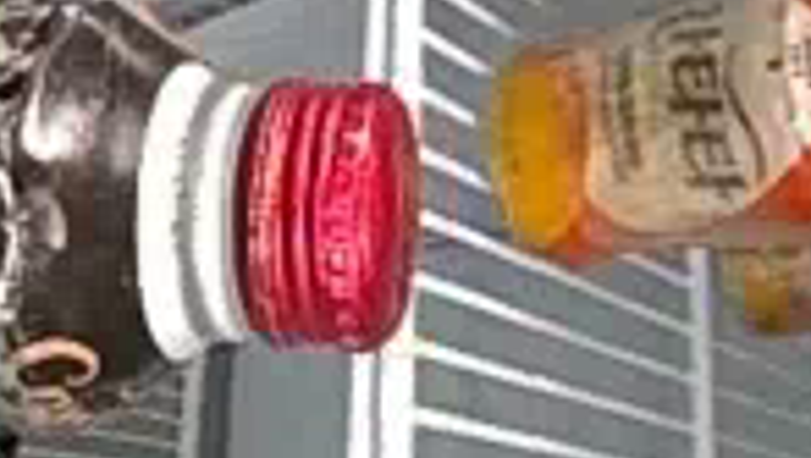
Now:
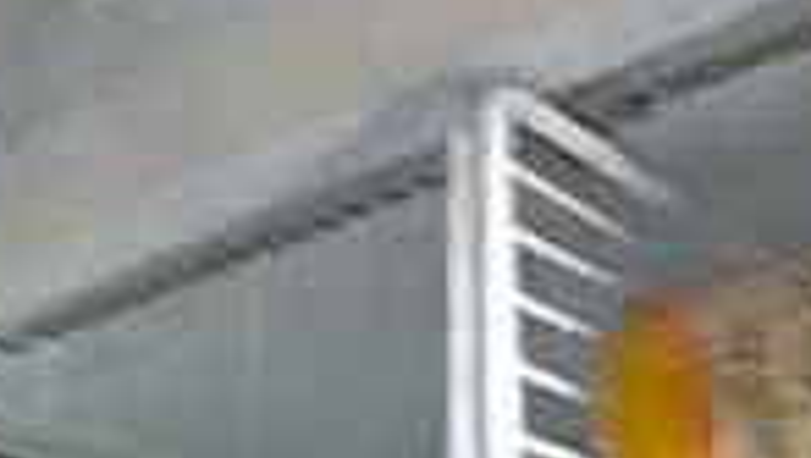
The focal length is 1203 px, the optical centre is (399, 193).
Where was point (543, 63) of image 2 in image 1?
out of view
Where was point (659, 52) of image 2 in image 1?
out of view
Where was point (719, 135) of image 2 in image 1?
out of view
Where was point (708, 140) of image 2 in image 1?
out of view
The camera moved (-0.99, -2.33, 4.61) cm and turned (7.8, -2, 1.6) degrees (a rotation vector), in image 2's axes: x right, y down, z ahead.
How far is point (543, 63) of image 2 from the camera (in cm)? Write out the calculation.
Same point in image 1: out of view, so can't triangulate
Depth: about 30.6 cm
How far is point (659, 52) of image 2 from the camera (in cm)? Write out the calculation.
Same point in image 1: out of view, so can't triangulate
Depth: about 30.0 cm
